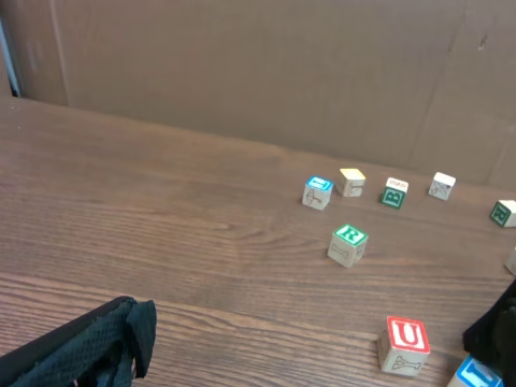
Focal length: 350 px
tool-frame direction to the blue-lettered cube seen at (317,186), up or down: Down.
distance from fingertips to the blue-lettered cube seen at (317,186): 36 centimeters.
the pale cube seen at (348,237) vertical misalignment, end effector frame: Down: 13 centimeters.
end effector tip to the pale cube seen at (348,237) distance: 28 centimeters.
